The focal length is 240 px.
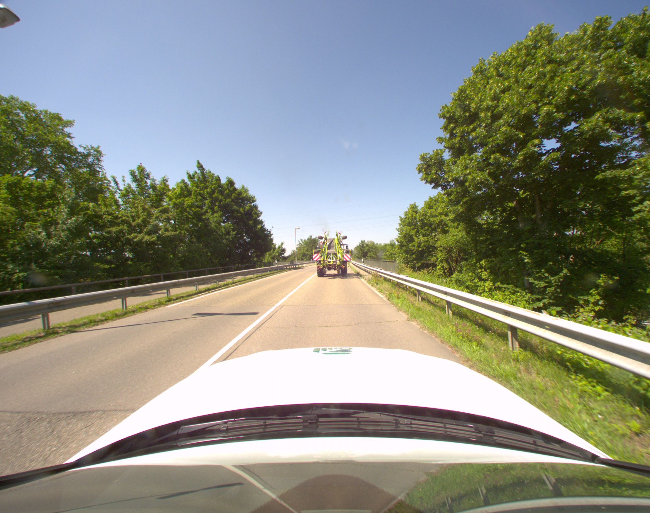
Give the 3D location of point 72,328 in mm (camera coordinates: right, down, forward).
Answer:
(-5578, 1567, 5278)

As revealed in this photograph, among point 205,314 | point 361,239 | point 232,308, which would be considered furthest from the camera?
point 361,239

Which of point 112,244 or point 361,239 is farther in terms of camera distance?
point 361,239

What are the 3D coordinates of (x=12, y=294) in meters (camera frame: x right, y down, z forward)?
(-11.27, 1.40, 8.65)

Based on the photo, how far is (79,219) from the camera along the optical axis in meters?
11.1

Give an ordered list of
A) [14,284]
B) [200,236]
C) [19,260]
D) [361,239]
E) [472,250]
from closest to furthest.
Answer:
[14,284], [19,260], [472,250], [200,236], [361,239]

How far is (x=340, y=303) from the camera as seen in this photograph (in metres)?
7.53

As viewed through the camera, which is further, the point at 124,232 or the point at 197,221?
the point at 197,221

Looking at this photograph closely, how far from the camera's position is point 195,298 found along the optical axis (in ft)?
29.9

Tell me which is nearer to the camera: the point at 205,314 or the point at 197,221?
the point at 205,314

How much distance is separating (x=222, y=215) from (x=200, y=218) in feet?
6.51

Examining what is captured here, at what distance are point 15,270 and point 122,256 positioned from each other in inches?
202

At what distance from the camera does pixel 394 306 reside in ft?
23.2

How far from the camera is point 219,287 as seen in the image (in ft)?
39.2

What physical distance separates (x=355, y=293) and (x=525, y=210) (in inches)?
318

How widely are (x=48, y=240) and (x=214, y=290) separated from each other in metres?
7.26

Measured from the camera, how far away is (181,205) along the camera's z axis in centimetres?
2111

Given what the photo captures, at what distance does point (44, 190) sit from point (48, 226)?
2760mm

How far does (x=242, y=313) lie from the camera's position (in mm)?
6491

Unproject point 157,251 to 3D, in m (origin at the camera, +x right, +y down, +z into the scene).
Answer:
(-11.15, -0.25, 15.73)

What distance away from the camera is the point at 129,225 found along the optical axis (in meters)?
15.1

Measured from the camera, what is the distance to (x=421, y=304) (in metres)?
6.62

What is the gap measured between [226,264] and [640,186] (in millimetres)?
26708
